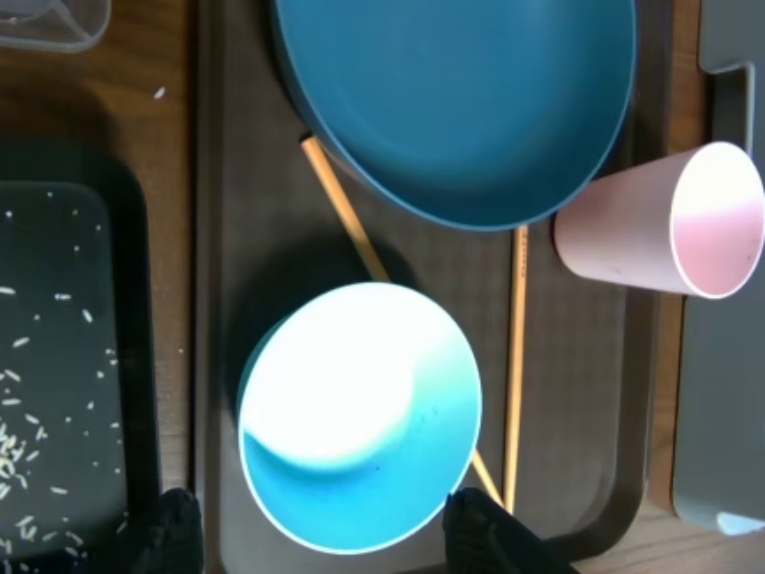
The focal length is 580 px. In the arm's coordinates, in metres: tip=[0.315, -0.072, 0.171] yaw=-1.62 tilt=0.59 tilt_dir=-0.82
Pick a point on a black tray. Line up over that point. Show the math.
Black tray: at (69, 191)
Spot straight below the gripper: (153, 376)
Error right in the picture ≈ -0.032 m
Error up in the picture ≈ 0.079 m
Picture right, in the arm's axes = (cos(yaw), sin(yaw)) = (cos(-1.62), sin(-1.62)) = (-0.049, -0.999)
Picture up, in the arm's axes = (-sin(yaw), cos(yaw)) = (0.999, -0.049)
Move = error right · picture right + error up · picture up = -0.032 · (-0.049, -0.999) + 0.079 · (0.999, -0.049) = (0.080, 0.028) m
New position = tip + move = (0.315, -0.072) + (0.080, 0.028) = (0.395, -0.044) m
Length of the move = √(0.080² + 0.028²) = 0.085 m
Lined up already (within 0.02 m)? 0.085 ≥ 0.02, so no
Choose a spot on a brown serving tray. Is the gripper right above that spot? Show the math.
Brown serving tray: at (276, 255)
Spot straight below the gripper: (153, 376)
Error right in the picture ≈ 0.060 m
Error up in the picture ≈ 0.054 m
Picture right, in the arm's axes = (cos(yaw), sin(yaw)) = (cos(-1.62), sin(-1.62)) = (-0.049, -0.999)
Picture up, in the arm's axes = (-sin(yaw), cos(yaw)) = (0.999, -0.049)
Move = error right · picture right + error up · picture up = 0.060 · (-0.049, -0.999) + 0.054 · (0.999, -0.049) = (0.051, -0.063) m
New position = tip + move = (0.315, -0.072) + (0.051, -0.063) = (0.366, -0.135) m
Length of the move = √(0.051² + (-0.063)²) = 0.081 m
Lined up (within 0.02 m)? 0.081 ≥ 0.02, so no
